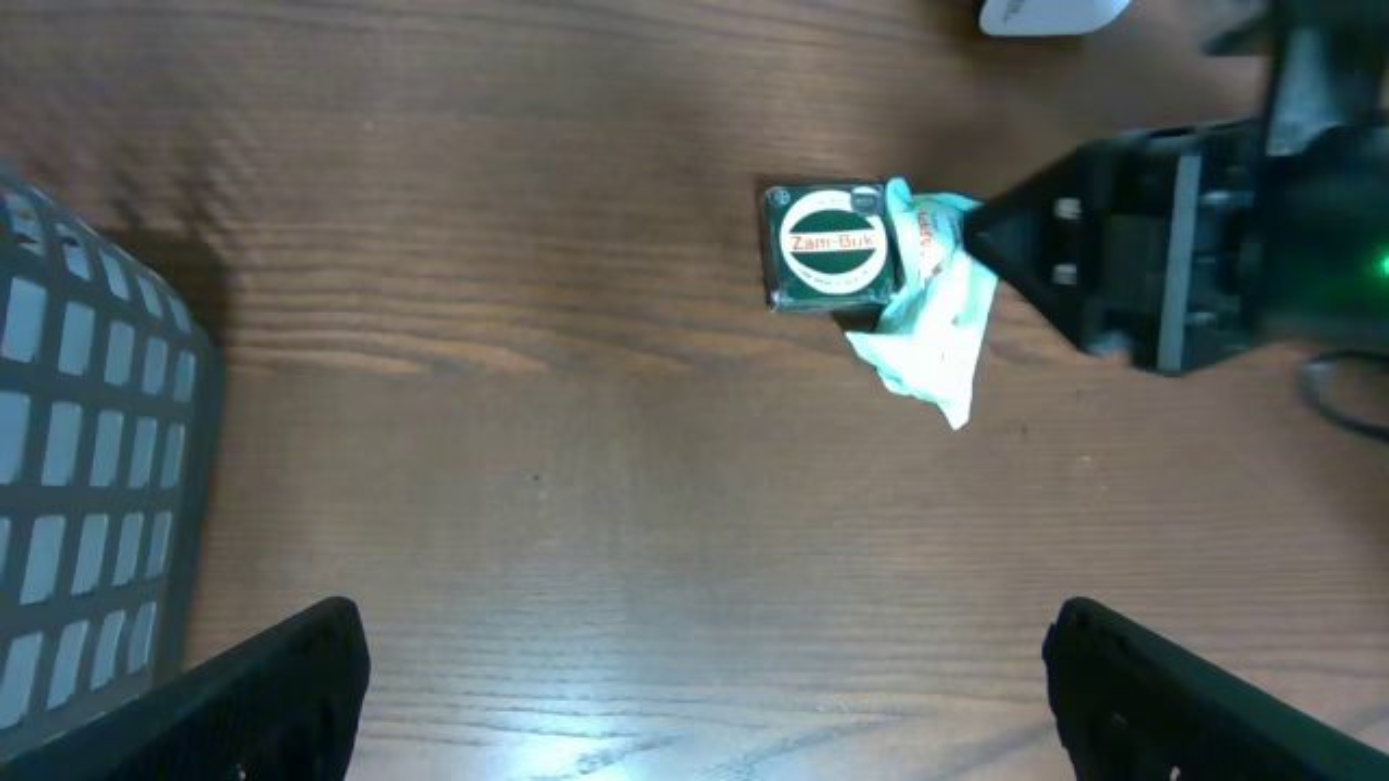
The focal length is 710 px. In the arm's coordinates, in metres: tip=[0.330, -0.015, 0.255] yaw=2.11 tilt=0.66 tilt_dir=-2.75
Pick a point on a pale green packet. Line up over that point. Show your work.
Pale green packet: at (923, 346)
Spot straight below the gripper: (639, 559)
Error right in the picture ≈ 0.136 m
Error up in the picture ≈ 0.104 m
Picture right, in the arm's axes = (cos(yaw), sin(yaw)) = (cos(2.11), sin(2.11)) = (-0.513, 0.858)
Picture up, in the arm's axes = (-sin(yaw), cos(yaw)) = (-0.858, -0.513)
Move = error right * picture right + error up * picture up = 0.136 * (-0.513, 0.858) + 0.104 * (-0.858, -0.513) = (-0.159, 0.063) m
Goal = tip + move = (0.330, -0.015) + (-0.159, 0.063) = (0.171, 0.048) m
Distance to move = sqrt((-0.159)^2 + 0.063^2) = 0.171 m
Already lined up (within 0.02 m)? 0.171 >= 0.02, so no
